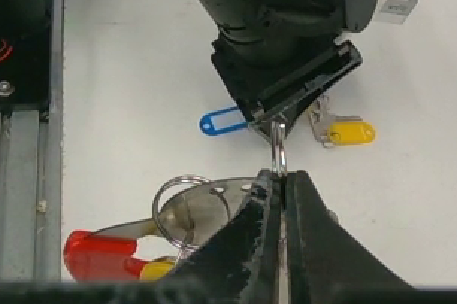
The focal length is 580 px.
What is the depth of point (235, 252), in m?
0.092
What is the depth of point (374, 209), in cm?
50.5
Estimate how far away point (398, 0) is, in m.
0.436
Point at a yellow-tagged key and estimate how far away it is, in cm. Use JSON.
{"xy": [345, 131], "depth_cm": 54.0}
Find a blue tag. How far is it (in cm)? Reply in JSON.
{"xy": [206, 124], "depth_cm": 52.0}
